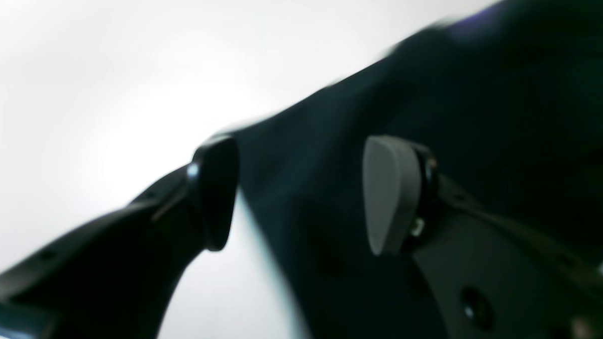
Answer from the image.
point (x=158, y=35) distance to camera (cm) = 24.9
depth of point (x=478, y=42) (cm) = 21.5
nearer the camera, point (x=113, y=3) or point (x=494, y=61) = point (x=494, y=61)
